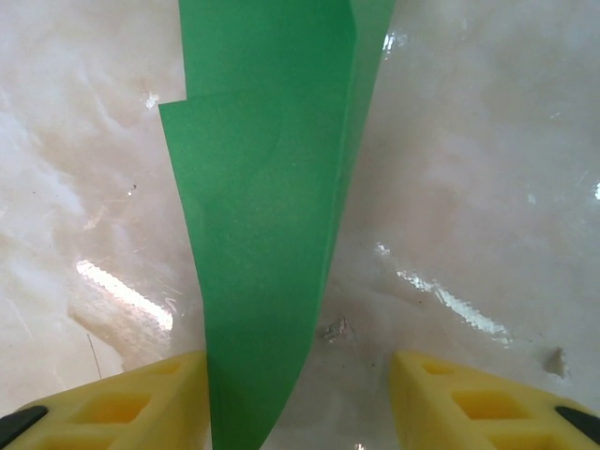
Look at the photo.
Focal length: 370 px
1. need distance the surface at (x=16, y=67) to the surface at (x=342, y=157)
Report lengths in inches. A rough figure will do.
About 3 in.
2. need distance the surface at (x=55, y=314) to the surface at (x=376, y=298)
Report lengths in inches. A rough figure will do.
About 3 in.
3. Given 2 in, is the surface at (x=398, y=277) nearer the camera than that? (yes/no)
No.
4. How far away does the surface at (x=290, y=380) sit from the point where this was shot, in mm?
About 94 mm.
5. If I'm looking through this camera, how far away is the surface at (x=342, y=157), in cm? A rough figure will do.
About 9 cm.
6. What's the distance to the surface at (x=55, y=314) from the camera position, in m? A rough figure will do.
About 0.10 m.
